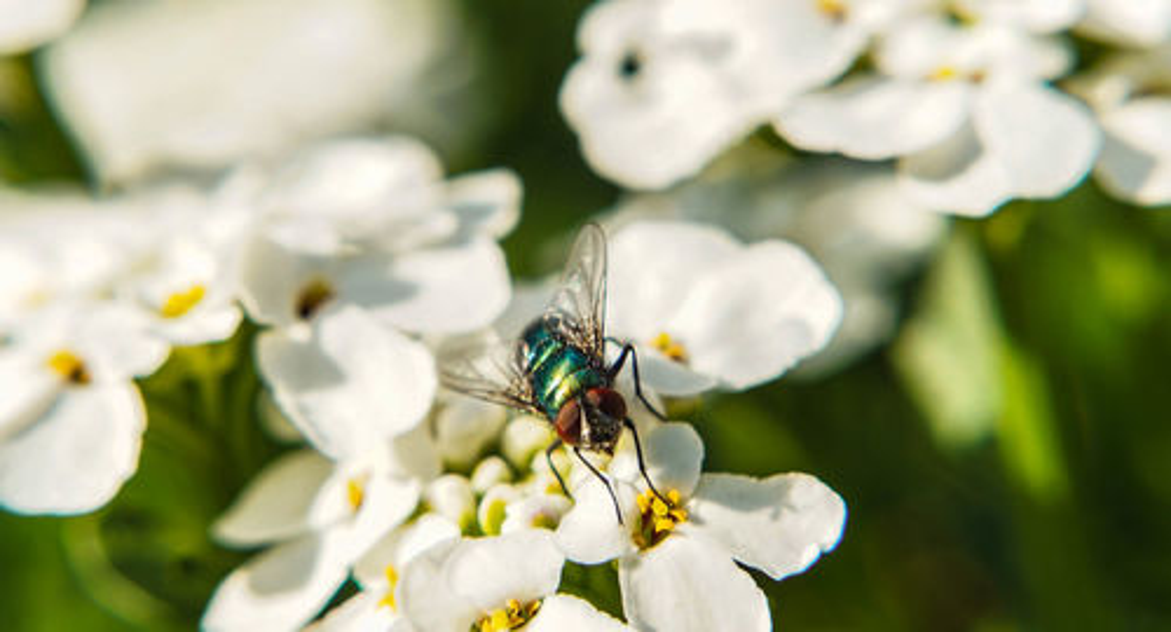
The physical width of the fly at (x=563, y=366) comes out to 0.8 cm.
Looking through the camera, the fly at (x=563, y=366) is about 9.1 cm away.
